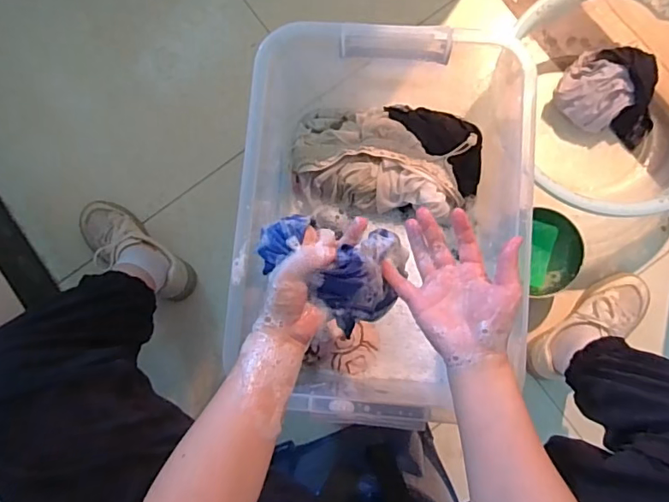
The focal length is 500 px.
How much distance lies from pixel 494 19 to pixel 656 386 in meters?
0.670

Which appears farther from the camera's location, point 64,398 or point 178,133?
point 178,133

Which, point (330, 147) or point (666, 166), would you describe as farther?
point (666, 166)

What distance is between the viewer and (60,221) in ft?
3.057

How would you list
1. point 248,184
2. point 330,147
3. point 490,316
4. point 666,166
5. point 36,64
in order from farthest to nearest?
point 36,64, point 666,166, point 330,147, point 248,184, point 490,316

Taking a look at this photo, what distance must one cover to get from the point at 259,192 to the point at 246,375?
25.9 cm

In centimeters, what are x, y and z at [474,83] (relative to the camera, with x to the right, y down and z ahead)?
(24.1, -28.8, 87.7)

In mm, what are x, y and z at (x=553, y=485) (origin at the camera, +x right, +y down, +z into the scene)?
(178, 191, 401)

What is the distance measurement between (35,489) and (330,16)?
890mm

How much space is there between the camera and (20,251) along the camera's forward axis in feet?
2.929

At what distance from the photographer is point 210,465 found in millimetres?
403

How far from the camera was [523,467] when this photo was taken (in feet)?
1.321

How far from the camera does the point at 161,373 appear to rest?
2.871 feet

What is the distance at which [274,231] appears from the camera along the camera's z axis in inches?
19.16

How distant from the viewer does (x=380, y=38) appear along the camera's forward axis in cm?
65.5

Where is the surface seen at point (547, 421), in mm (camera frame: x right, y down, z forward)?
(357, 287, 832)

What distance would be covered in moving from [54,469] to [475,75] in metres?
0.820

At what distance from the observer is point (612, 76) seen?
831 mm

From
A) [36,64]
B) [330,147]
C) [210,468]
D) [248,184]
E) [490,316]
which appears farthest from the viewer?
[36,64]

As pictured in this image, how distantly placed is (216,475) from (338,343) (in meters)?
0.356

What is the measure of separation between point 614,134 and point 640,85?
92 millimetres

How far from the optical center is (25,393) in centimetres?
43.8

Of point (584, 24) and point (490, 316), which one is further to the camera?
point (584, 24)
